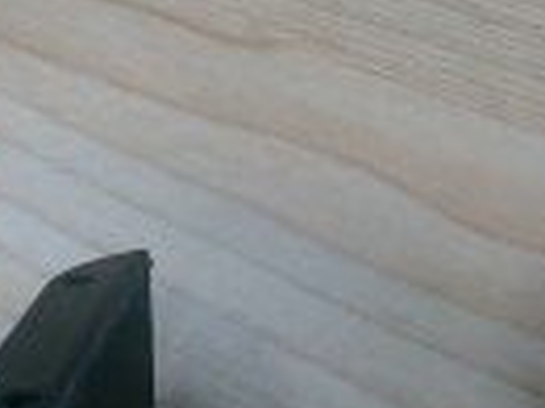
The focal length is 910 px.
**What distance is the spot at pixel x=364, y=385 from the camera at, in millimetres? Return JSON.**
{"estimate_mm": 109}

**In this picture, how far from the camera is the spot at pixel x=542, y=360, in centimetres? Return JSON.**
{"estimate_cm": 11.0}

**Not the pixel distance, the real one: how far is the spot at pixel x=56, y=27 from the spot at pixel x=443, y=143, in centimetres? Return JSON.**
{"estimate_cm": 6.3}

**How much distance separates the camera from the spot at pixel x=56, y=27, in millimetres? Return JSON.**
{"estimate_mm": 145}

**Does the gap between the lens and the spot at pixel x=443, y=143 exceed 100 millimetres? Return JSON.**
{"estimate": true}

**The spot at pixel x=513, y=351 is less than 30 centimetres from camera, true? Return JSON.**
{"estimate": true}

